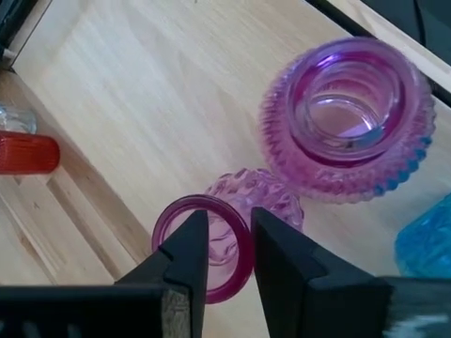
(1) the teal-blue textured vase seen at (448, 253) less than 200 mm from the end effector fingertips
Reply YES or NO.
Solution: YES
